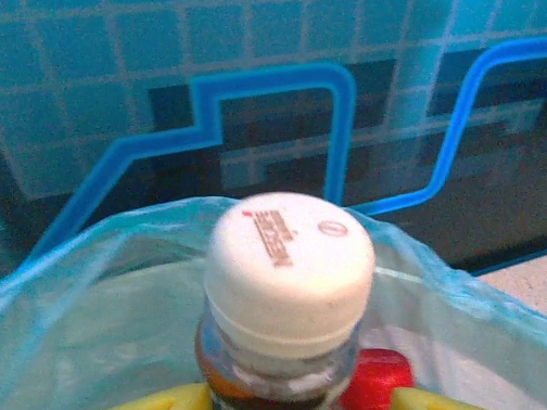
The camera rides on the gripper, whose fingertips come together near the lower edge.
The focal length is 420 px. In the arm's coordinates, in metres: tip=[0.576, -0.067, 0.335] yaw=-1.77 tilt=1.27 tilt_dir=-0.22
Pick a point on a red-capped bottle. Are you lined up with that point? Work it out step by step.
Red-capped bottle: at (383, 371)
Going straight down, the gripper lands at: (298, 409)
Offset right in the picture ≈ 0.036 m
Offset up in the picture ≈ 0.041 m
Picture right, in the arm's axes = (cos(yaw), sin(yaw)) = (cos(-1.77), sin(-1.77)) = (-0.198, -0.980)
Picture up, in the arm's axes = (-sin(yaw), cos(yaw)) = (0.980, -0.198)
Move = offset right × picture right + offset up × picture up = 0.036 × (-0.198, -0.980) + 0.041 × (0.980, -0.198) = (0.033, -0.043) m
Goal = tip + move = (0.576, -0.067) + (0.033, -0.043) = (0.609, -0.110) m
Distance to move = √(0.033² + (-0.043)²) = 0.054 m
Lined up (within 0.02 m)? 0.054 ≥ 0.02, so no
